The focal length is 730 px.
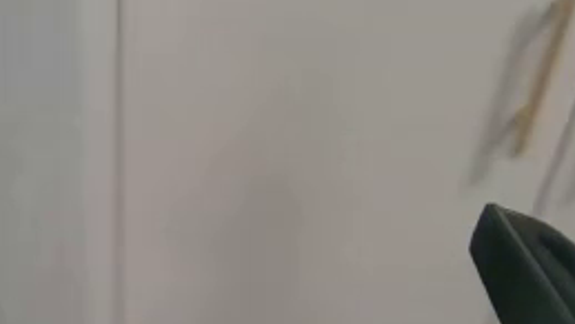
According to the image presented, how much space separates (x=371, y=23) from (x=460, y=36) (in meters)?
0.072

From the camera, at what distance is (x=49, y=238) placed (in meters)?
0.707

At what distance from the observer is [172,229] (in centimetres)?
76.2

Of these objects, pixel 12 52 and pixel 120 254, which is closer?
pixel 12 52

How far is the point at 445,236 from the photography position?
28.37 inches

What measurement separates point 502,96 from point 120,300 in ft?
1.517

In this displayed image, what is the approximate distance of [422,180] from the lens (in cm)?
69.8

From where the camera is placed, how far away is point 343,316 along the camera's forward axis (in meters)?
0.783

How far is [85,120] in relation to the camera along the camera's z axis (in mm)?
721

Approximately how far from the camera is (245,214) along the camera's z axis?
29.16 inches

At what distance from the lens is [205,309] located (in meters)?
0.807

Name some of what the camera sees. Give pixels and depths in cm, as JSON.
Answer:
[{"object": "double cabinet doors", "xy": [382, 189], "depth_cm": 70.8}]

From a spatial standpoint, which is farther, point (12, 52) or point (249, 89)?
point (249, 89)

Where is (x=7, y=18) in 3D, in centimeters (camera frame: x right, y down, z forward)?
(-22.8, -11.8, 57.4)

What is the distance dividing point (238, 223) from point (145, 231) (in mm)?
106

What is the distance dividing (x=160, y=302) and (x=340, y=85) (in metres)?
0.331

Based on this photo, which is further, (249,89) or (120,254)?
(120,254)

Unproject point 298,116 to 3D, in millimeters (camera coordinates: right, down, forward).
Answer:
(7, -40, 685)
